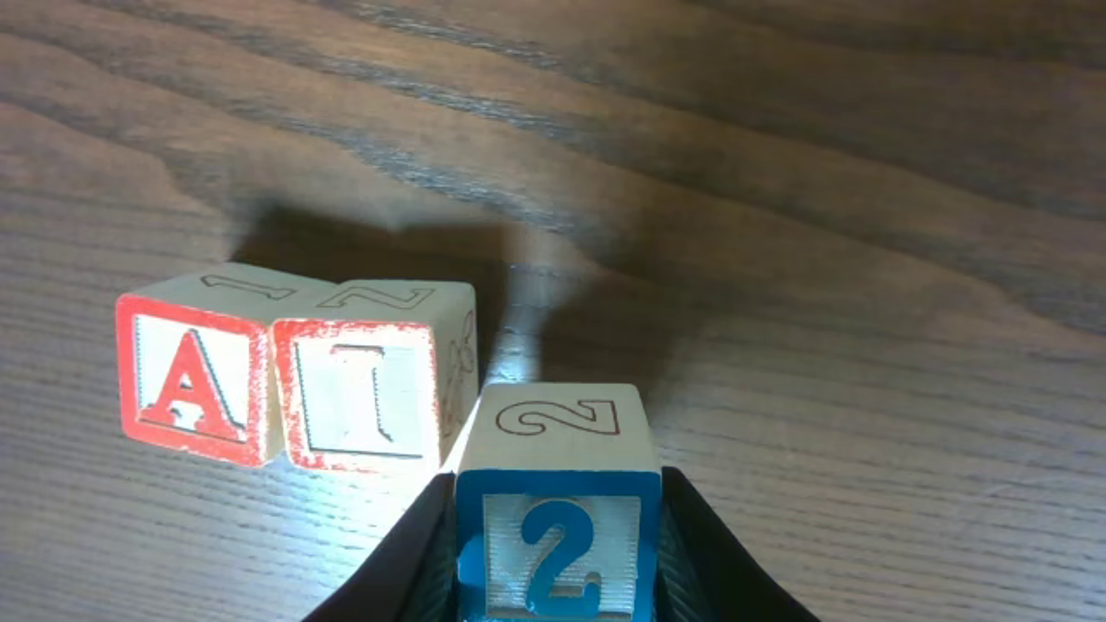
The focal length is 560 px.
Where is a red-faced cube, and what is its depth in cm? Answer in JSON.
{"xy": [374, 344], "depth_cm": 9.5}
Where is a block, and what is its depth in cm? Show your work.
Location: (559, 477)
Opposite edges: (457, 502), (661, 502)
Span in pixels = 661 − 457 = 204 px
Physical span ≈ 2.9 cm
Distance from the camera = focal length × physical span / span in pixels = 560 × 2.9 / 204 = 8.0 cm
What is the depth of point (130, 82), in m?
0.12
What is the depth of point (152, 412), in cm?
10.5
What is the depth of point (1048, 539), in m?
0.12
